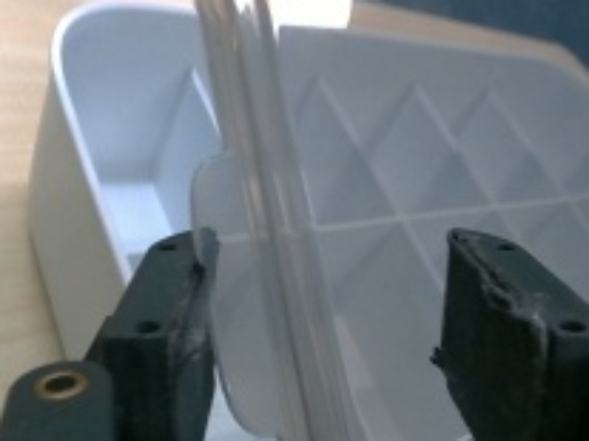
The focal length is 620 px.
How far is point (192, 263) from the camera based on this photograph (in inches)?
3.51

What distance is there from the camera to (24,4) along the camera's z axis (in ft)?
0.930

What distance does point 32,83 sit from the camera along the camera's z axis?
0.258 metres

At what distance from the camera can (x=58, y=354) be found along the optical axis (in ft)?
0.650

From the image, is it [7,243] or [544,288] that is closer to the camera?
[544,288]

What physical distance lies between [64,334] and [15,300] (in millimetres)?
23

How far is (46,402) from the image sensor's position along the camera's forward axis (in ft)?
0.208

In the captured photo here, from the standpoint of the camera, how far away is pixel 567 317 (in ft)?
0.255

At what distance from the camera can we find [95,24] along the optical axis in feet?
0.611

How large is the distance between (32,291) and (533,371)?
17.5 centimetres

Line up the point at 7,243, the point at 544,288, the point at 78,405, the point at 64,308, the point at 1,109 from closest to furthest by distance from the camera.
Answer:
the point at 78,405 → the point at 544,288 → the point at 64,308 → the point at 7,243 → the point at 1,109

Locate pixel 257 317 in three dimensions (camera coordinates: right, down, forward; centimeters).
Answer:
(-0.6, 1.4, 9.1)

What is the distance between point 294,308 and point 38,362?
13.7 cm

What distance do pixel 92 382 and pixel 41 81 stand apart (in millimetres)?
226

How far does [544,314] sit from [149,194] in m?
0.197

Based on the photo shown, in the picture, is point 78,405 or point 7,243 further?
point 7,243

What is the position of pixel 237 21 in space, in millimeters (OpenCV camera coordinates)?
(-9, -31, 97)

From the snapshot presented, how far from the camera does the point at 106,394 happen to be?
6.5cm

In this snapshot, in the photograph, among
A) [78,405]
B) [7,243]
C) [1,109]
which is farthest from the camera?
[1,109]

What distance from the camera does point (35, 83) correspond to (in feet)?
0.850

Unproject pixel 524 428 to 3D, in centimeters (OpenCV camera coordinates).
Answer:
(3.0, 2.7, 8.0)

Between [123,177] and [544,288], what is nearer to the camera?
[544,288]
